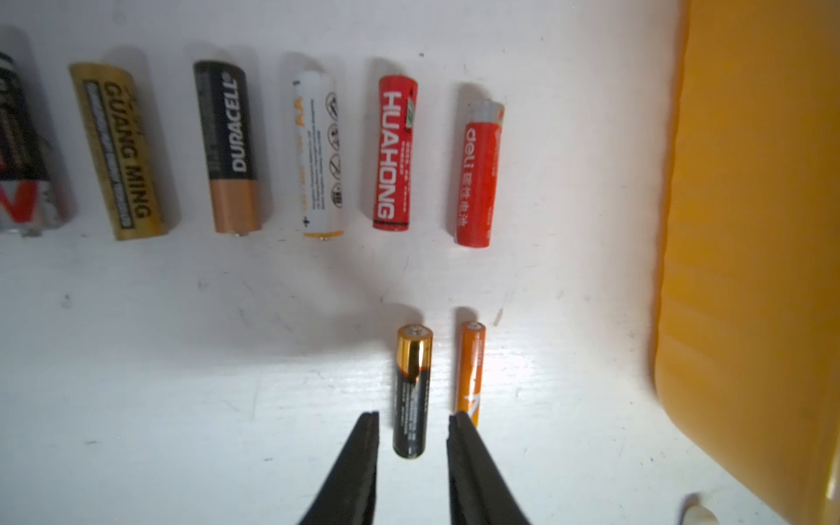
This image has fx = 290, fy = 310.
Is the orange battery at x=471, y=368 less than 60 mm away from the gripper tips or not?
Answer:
Yes
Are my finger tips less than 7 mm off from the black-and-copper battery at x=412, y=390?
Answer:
No
